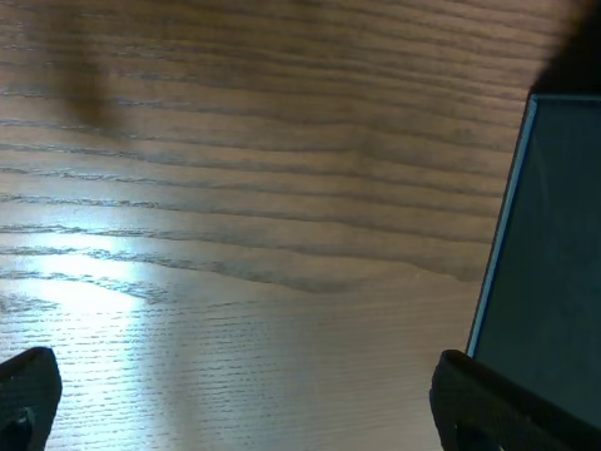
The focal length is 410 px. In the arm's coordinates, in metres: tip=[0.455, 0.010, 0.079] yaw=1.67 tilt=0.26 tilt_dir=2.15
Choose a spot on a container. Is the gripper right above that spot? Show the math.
Container: at (577, 251)
Where the gripper would land: (193, 237)
Error right in the picture ~ 0.161 m
Error up in the picture ~ -0.003 m
Picture right, in the arm's axes = (cos(yaw), sin(yaw)) = (cos(1.67), sin(1.67)) = (-0.099, 0.995)
Picture up, in the arm's axes = (-sin(yaw), cos(yaw)) = (-0.995, -0.099)
Move = error right * picture right + error up * picture up = 0.161 * (-0.099, 0.995) + (-0.003) * (-0.995, -0.099) = (-0.013, 0.160) m
Target = tip + move = (0.455, 0.010) + (-0.013, 0.160) = (0.442, 0.170) m
Length of the move = sqrt((-0.013)**2 + 0.160**2) = 0.161 m
Lined up (within 0.02 m)? 0.161 >= 0.02, so no
